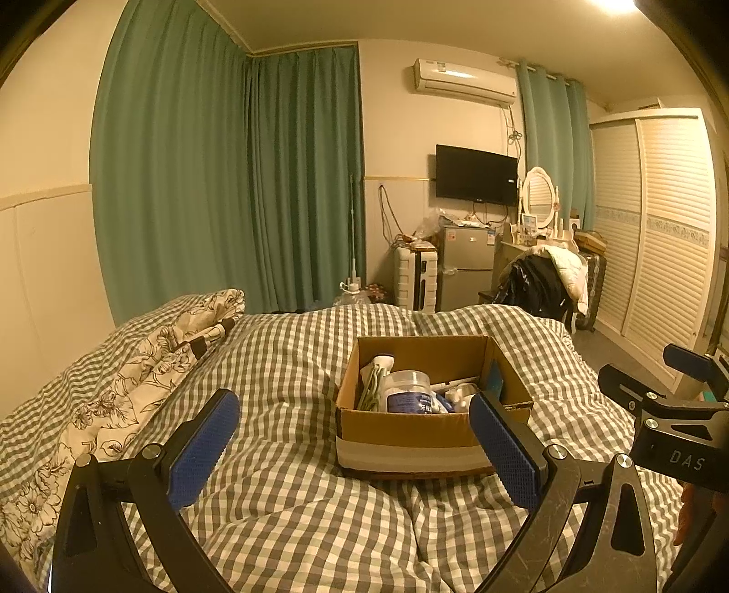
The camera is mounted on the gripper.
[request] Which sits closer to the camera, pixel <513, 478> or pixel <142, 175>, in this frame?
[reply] Pixel <513, 478> is in front.
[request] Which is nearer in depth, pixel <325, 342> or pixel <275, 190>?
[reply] Pixel <325, 342>, by the look of it.
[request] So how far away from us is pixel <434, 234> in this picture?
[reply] Roughly 2.07 m from the viewpoint.
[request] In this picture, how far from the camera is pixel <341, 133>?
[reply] Roughly 1.93 m from the viewpoint.
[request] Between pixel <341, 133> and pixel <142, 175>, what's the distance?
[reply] The distance is about 1.60 m.
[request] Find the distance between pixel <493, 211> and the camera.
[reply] Depth: 2.03 m.
